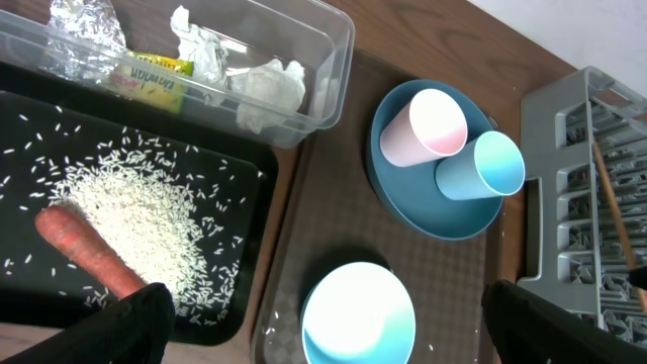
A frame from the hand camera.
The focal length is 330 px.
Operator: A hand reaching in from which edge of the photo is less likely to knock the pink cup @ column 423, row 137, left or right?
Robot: left
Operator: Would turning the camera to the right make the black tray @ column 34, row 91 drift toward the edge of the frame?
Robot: yes
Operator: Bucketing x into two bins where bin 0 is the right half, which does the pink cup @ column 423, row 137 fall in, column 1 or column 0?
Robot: column 0
